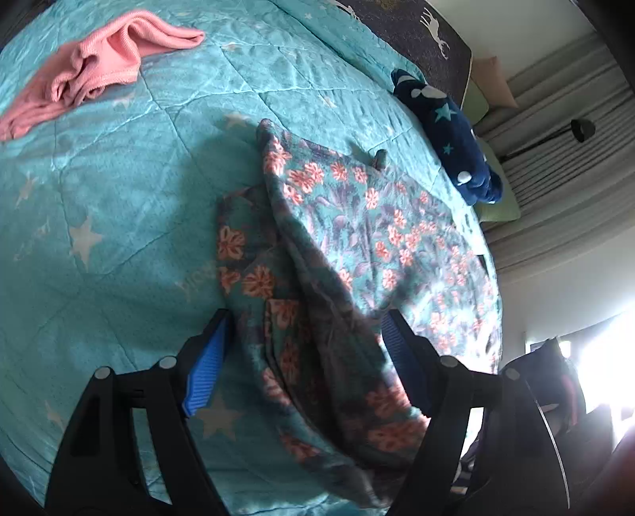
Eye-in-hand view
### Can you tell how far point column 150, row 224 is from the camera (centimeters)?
11.0 cm

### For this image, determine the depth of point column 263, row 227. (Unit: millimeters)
129 mm

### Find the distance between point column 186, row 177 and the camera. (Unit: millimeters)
128 mm

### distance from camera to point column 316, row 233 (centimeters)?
13.8 cm

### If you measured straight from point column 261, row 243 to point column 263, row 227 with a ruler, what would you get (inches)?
0.4 in

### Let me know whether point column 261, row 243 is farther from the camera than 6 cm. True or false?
true

